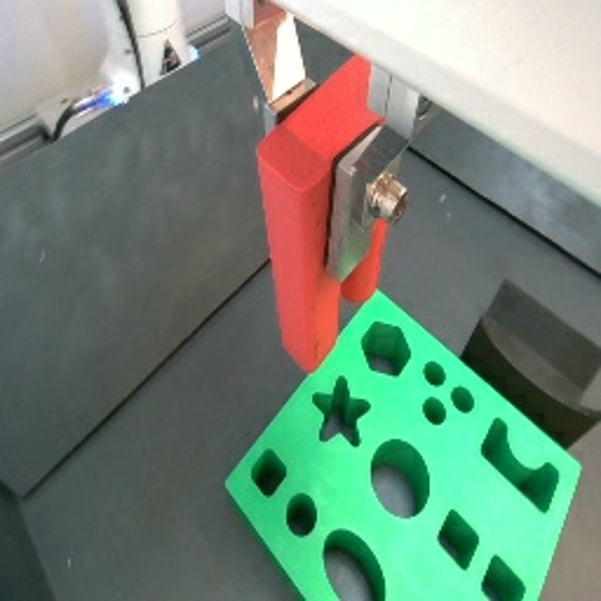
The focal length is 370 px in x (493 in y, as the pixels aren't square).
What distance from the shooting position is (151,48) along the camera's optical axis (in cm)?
60.7

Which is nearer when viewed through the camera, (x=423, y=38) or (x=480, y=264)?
(x=423, y=38)

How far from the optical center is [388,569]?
29.1 centimetres

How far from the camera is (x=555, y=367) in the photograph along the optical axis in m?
0.377

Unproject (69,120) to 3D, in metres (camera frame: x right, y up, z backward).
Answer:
(-0.370, 0.226, -0.600)

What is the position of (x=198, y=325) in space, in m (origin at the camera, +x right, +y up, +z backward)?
(-0.117, -0.020, -0.453)

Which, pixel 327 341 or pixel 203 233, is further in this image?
pixel 203 233

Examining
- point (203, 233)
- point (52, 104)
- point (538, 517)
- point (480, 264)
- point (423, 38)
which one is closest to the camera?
point (423, 38)

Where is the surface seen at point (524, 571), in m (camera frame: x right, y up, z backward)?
(0.184, -0.161, -0.290)

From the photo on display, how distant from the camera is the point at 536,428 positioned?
34.5 centimetres

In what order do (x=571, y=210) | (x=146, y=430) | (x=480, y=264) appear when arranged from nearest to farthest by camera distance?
(x=146, y=430) < (x=480, y=264) < (x=571, y=210)

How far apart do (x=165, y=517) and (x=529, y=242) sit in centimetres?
54.4

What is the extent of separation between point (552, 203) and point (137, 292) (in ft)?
1.975

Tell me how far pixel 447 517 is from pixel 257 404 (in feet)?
0.676

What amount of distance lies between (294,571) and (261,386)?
16.3cm

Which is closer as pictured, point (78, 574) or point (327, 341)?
point (327, 341)

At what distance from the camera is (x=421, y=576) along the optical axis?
0.289m

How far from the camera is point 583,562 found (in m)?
0.338

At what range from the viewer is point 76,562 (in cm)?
34.0

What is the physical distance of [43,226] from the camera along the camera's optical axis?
0.350 metres

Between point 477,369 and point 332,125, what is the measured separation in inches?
13.68

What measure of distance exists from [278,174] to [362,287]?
0.095 meters

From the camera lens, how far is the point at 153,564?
33.8cm
